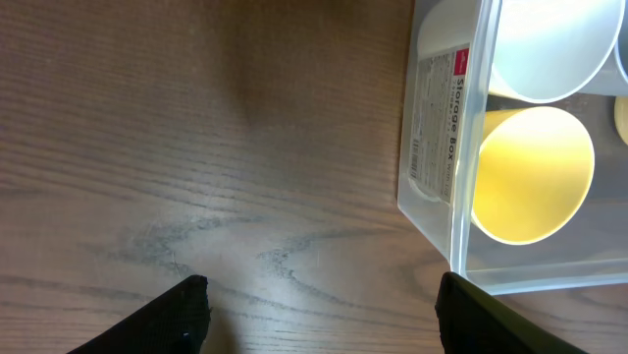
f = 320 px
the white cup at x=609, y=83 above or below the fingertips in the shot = above
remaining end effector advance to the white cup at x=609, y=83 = 203 mm
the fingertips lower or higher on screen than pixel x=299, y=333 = higher
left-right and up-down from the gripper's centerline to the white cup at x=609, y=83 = right 247 mm; up 26 mm
